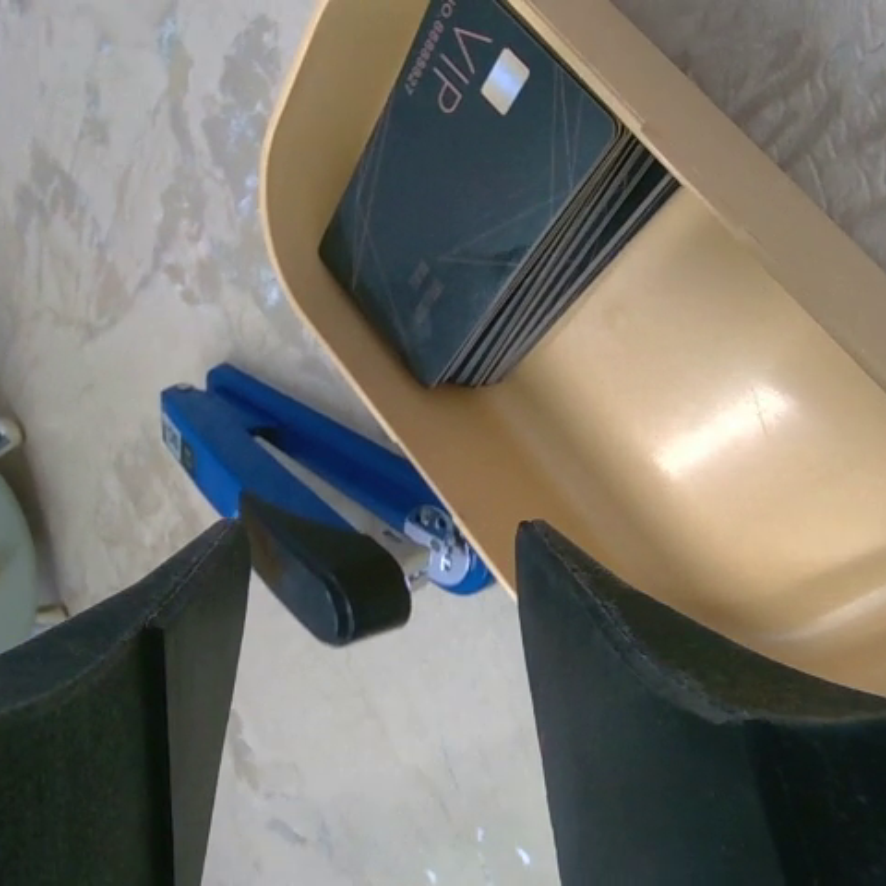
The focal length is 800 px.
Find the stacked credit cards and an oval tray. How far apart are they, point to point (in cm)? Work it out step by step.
Stacked credit cards: at (497, 185), depth ≈ 17.8 cm
Oval tray: at (737, 425), depth ≈ 18.8 cm
Difference across the image ≈ 7.8 cm
Depth difference = 18.8 − 17.8 = 1.0 cm
Distance = √(difference across the image² + depth difference²) = √(7.8² + 1.0²) = 7.9 cm
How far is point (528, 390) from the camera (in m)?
0.22
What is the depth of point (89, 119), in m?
0.35
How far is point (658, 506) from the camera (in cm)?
21.0
